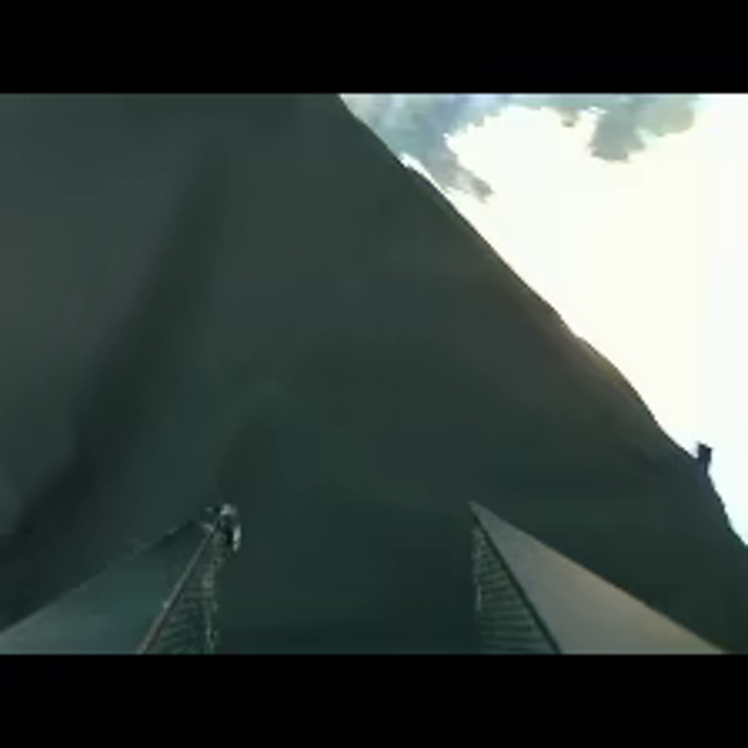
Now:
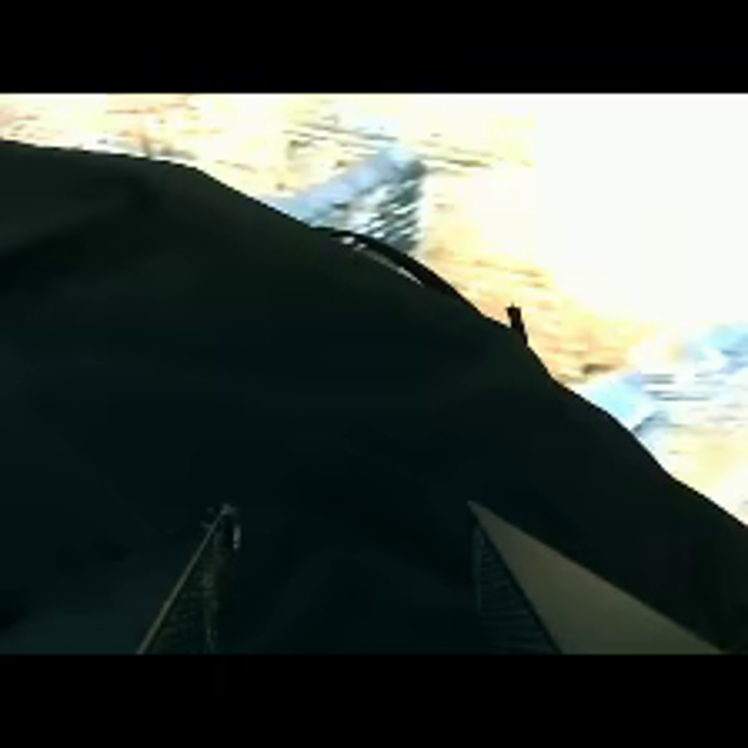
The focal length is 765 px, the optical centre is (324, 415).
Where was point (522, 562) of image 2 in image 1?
on the gripper
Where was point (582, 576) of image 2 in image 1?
on the gripper
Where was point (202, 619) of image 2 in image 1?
on the gripper
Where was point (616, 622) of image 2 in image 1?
on the gripper
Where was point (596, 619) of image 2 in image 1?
on the gripper
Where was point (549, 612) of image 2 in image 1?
on the gripper
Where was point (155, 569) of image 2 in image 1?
on the gripper
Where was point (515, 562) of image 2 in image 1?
on the gripper
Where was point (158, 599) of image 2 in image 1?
on the gripper
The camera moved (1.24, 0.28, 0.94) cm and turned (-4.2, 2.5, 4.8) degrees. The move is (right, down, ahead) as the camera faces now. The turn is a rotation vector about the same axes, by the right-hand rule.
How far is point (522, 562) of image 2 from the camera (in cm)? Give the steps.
Same point in image 1: it moves with the camera, so can't triangulate
Depth ≈ 13.5 cm
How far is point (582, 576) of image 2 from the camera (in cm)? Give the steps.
Same point in image 1: it moves with the camera, so can't triangulate
Depth ≈ 12.8 cm
